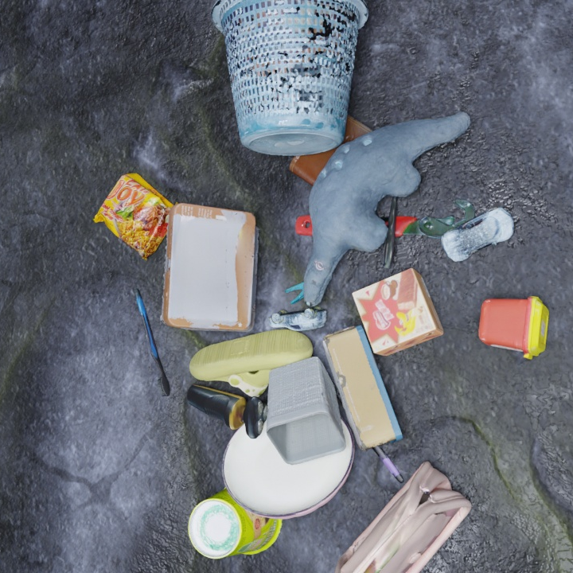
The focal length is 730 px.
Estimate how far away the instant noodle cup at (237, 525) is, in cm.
104.9
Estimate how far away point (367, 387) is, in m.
1.00
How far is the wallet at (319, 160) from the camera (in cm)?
112.7
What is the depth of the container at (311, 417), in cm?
101.6
